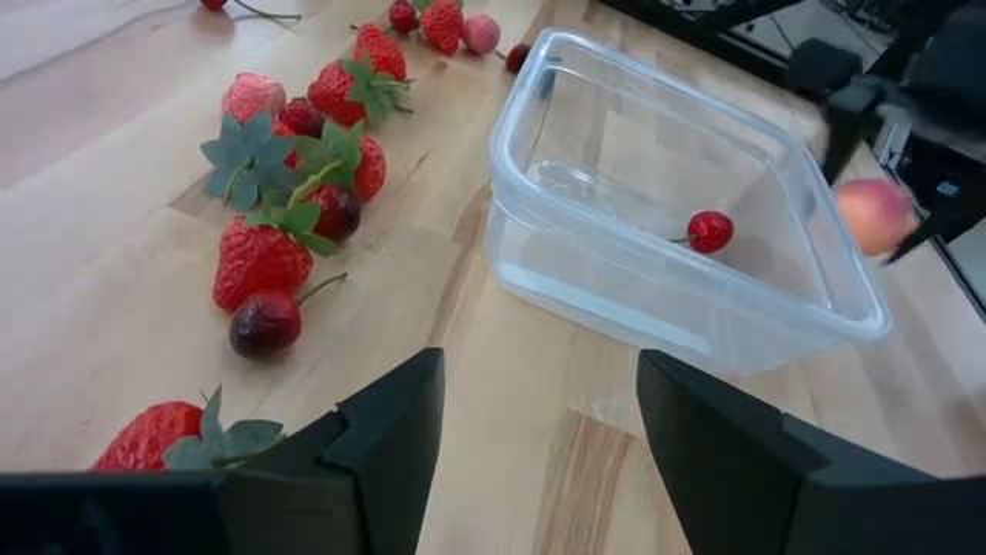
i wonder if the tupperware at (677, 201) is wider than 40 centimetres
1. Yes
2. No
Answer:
2
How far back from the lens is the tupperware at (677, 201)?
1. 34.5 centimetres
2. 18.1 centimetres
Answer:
1
